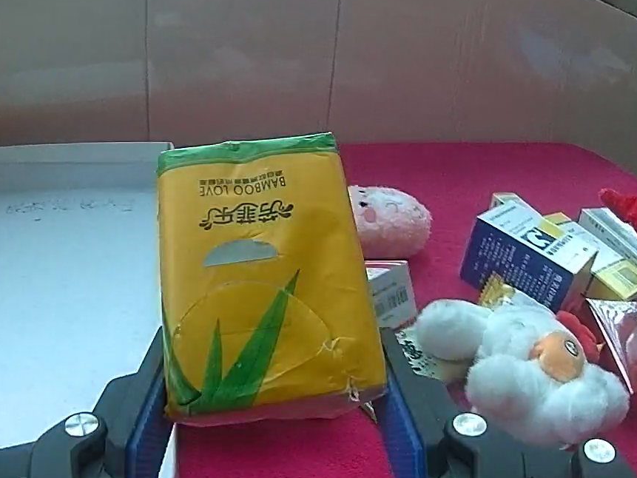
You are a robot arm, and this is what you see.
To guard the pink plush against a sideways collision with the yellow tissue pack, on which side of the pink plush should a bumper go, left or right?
Left.
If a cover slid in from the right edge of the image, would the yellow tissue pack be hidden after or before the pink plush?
After.
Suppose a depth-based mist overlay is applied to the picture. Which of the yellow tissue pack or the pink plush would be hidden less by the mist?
The yellow tissue pack.
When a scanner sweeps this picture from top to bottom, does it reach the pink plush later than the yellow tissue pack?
No.
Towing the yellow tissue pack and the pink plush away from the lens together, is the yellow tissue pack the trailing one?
Yes.
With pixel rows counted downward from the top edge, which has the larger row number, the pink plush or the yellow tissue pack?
The yellow tissue pack.
